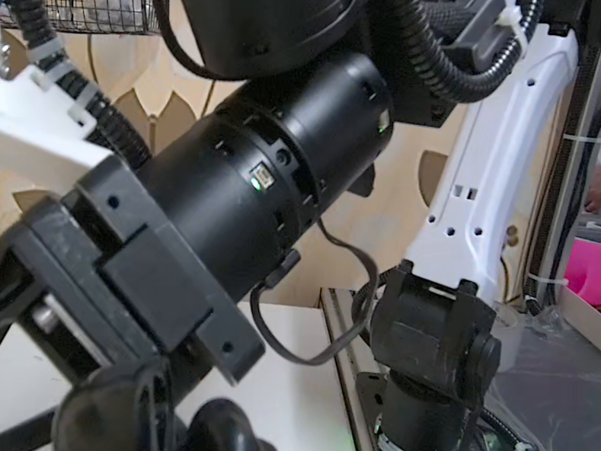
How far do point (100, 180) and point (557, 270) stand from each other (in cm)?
72.4

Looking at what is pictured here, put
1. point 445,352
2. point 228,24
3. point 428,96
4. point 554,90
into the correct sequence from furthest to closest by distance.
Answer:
point 554,90, point 445,352, point 428,96, point 228,24

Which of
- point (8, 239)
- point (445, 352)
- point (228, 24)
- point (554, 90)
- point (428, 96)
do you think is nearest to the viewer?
point (8, 239)

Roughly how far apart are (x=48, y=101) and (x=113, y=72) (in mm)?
541

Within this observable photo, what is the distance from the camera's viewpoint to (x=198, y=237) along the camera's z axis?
145 millimetres

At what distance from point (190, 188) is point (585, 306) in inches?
26.54

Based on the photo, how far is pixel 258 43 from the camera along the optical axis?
153 millimetres

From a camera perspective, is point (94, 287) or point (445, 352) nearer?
point (94, 287)

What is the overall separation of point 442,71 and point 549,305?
25.12 inches

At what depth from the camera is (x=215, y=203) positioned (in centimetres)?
15.0

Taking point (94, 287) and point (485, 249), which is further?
point (485, 249)

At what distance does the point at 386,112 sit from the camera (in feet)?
0.617

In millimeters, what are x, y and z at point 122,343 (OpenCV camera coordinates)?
(-43, 26, 115)

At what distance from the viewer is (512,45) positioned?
20.8 cm

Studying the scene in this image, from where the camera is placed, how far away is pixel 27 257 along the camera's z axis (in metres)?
0.106

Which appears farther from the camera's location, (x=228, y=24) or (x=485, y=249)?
(x=485, y=249)

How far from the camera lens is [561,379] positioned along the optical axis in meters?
0.597

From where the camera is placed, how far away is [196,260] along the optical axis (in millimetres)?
126

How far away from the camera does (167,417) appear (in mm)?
84

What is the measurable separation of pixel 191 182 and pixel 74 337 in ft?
0.182

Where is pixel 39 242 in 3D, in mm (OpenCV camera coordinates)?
(-60, 4, 108)

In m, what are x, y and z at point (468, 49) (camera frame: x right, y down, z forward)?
(0.059, -0.059, 0.196)

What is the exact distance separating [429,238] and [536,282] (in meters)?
0.409
